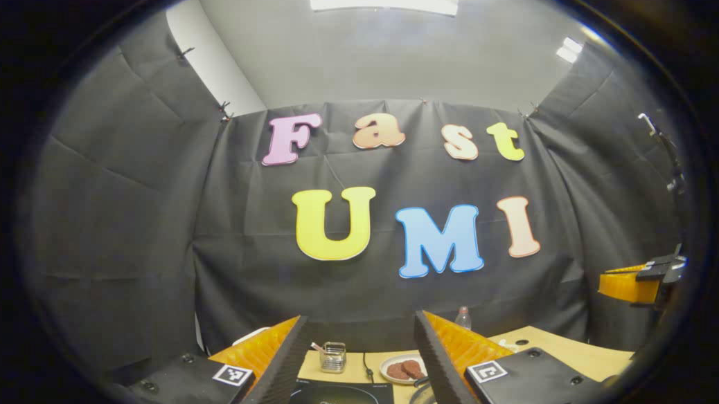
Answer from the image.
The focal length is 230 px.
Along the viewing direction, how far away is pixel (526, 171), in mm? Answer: 956
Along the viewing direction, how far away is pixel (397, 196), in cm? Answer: 94.7
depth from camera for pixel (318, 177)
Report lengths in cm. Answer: 100.7
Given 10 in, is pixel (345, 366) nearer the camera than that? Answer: Nope
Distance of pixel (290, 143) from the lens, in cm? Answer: 111.3
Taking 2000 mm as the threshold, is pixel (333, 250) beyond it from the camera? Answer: Nope
